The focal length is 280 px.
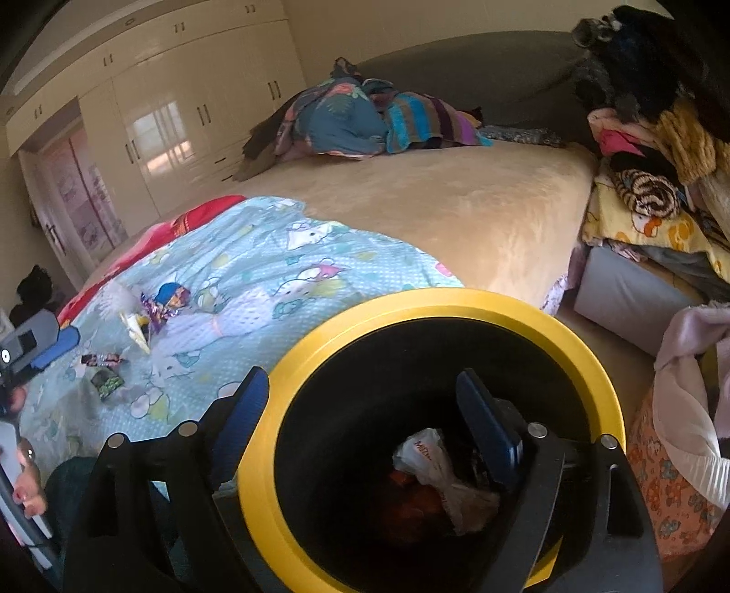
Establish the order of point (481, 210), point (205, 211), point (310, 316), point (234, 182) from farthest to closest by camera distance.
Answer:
point (234, 182), point (205, 211), point (481, 210), point (310, 316)

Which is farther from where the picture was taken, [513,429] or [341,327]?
[341,327]

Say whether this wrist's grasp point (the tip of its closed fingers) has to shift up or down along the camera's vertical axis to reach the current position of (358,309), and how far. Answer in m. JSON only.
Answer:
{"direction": "up", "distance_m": 0.027}

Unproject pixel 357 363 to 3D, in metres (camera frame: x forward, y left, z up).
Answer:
(0.253, 0.005, -0.059)

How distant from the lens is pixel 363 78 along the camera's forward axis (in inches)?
65.68

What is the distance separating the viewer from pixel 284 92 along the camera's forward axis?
241.5cm

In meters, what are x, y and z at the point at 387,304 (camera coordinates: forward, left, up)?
(0.259, -0.022, -0.005)

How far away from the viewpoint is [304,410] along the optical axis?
222 millimetres

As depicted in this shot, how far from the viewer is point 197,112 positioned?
1.980m

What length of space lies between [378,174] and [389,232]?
43.9cm

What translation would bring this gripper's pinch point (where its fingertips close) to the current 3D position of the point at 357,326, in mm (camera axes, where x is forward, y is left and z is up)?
(124, 6, 12)

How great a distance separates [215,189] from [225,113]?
1330mm

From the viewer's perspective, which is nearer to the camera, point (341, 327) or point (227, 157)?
point (341, 327)

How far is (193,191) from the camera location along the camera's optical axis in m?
2.352

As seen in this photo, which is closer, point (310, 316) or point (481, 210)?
point (310, 316)

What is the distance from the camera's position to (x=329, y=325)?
251mm

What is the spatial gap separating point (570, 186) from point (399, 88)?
1471 millimetres

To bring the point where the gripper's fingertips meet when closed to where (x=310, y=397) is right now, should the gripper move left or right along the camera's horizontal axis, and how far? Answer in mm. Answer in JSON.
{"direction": "left", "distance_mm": 46}

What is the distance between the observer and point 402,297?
10.26 inches

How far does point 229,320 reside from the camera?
0.294 meters

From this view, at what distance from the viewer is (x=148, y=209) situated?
2.113 meters

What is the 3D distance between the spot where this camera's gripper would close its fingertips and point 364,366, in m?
0.130

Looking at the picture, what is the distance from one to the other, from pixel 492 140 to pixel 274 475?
1297mm

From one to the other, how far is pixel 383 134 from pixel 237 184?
912mm

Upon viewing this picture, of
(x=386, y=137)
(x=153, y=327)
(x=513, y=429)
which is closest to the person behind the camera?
(x=513, y=429)

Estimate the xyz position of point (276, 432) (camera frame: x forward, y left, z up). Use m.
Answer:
(0.192, 0.067, -0.103)

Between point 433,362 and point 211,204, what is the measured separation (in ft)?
2.717
